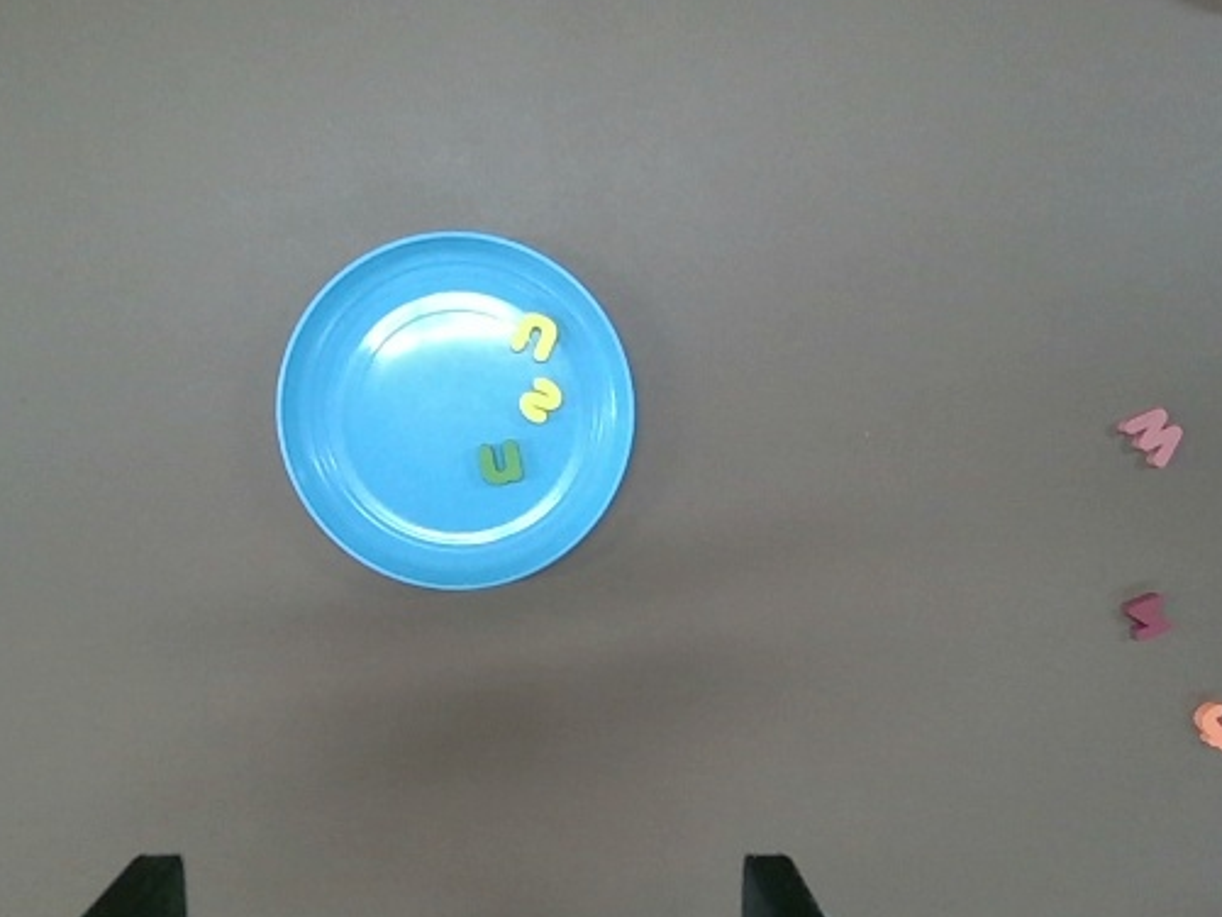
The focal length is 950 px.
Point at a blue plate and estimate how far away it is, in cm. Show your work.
Pixel: (457, 386)
Edges: (456, 232), (456, 588)
Size in the image = 588 − 232 = 356 px
Physical size ≈ 19.7 cm
Distance from the camera = focal length × physical size / size in the image = 950 × 19.7 / 356 = 52.6 cm
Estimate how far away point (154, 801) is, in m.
0.58
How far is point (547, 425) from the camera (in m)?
0.54
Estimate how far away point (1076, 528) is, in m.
0.56
